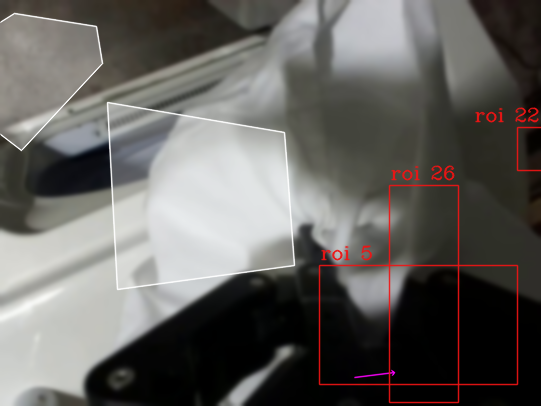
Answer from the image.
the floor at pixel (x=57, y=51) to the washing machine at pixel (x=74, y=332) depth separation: 662 millimeters
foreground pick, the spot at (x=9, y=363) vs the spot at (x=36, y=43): the spot at (x=9, y=363)
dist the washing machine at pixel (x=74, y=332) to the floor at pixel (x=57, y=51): 911 millimeters
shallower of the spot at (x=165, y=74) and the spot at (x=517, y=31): the spot at (x=165, y=74)
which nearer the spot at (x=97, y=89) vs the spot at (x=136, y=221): the spot at (x=136, y=221)
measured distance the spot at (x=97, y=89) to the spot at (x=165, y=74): 417 millimeters
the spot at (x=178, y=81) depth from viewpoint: 775 millimeters
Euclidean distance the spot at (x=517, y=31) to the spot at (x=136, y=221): 1577 millimeters
